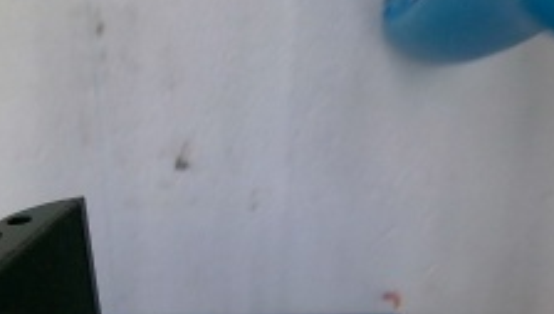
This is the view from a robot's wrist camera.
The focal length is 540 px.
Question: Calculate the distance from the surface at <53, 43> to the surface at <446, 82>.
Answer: approx 7.8 inches

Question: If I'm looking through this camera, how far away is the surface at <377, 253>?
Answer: Roughly 11.4 inches.

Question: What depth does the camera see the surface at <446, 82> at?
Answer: The surface at <446, 82> sits about 11.0 inches away.

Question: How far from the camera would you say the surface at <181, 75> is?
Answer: 10.8 inches, roughly.

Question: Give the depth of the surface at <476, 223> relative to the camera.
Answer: Roughly 11.4 inches.

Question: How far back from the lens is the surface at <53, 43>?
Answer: I'd say 10.7 inches.

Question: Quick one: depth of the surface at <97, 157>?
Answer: The camera is 11.0 inches from the surface at <97, 157>.

